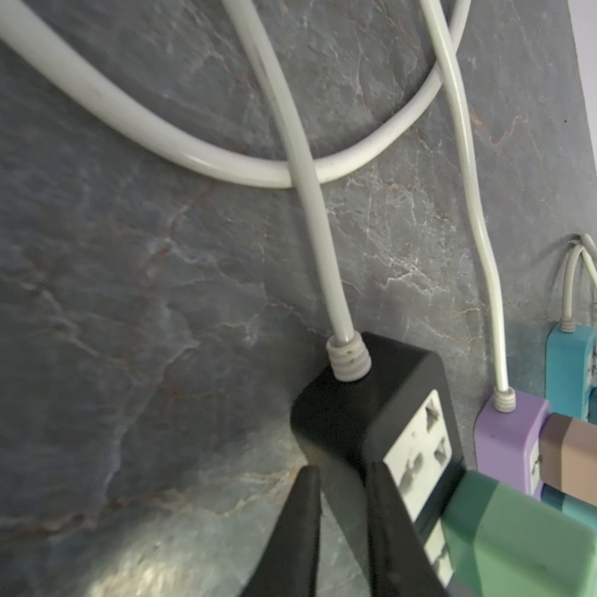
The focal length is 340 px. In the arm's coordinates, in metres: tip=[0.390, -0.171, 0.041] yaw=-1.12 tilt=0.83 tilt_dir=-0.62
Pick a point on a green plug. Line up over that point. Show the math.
Green plug: pixel (520, 550)
Going straight down, the gripper lands at: (279, 449)
Gap right in the picture ≈ 0.057 m
Gap up in the picture ≈ -0.033 m
Picture right, in the arm's axes = (cos(yaw), sin(yaw)) = (cos(-1.12), sin(-1.12)) = (0.436, -0.900)
Picture up, in the arm's axes = (-sin(yaw), cos(yaw)) = (0.900, 0.436)
Move = gap right × picture right + gap up × picture up = 0.057 × (0.436, -0.900) + (-0.033) × (0.900, 0.436) = (-0.005, -0.066) m
Target = tip + move = (0.390, -0.171) + (-0.005, -0.066) = (0.385, -0.237) m
Distance to move = √((-0.005)² + (-0.066)²) = 0.066 m
Lined up before the move (within 0.02 m)? 0.066 ≥ 0.02, so no
